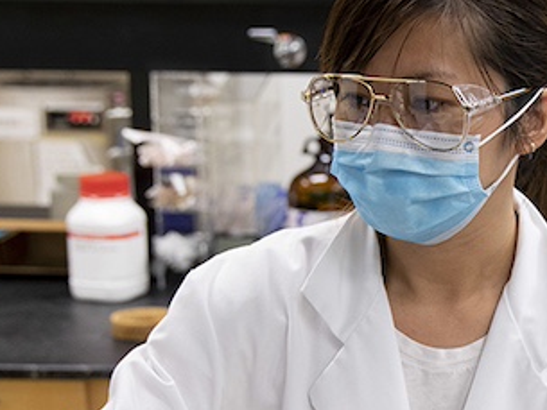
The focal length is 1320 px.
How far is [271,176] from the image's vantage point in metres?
2.94

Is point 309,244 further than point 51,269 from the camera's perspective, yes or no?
No

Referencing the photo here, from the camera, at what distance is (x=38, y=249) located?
289 cm

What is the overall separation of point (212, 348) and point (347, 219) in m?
0.22

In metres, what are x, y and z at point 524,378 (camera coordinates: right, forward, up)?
(0.27, 1.41, -0.19)

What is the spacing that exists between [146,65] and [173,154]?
0.19m

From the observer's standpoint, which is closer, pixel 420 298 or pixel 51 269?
pixel 420 298

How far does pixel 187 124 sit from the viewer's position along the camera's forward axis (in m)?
2.90

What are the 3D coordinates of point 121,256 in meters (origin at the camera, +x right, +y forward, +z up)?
(-0.29, 2.61, -0.10)

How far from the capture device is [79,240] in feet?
8.63

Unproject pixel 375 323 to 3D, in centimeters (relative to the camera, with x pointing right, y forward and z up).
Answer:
(11, 144, -13)

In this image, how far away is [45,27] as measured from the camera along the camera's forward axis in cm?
272

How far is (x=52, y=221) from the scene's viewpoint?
291 centimetres

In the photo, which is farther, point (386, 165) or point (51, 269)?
point (51, 269)

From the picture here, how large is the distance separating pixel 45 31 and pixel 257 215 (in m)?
0.56

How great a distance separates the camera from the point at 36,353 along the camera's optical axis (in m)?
2.34

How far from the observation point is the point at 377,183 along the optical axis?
1.42 m

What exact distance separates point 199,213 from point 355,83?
4.56 feet

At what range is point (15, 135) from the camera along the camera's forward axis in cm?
426

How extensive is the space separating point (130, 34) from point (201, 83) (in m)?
0.26

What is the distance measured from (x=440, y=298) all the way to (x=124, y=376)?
14.2 inches
